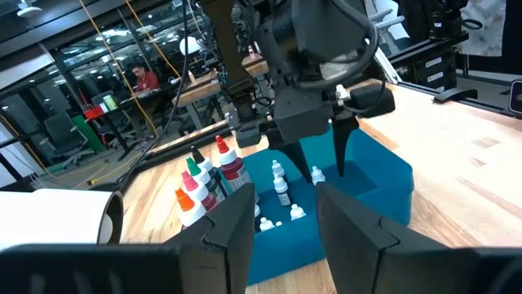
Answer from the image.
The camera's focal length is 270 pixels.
Distance from the jaw tips to the red-bodied bottle at (234, 171) along the approach axis? No need to be exact. -> 0.25 m
By how much, and which way, is the red-bodied bottle at (234, 171) off to the side of the gripper? No need to be exact. -> left: 0.05 m
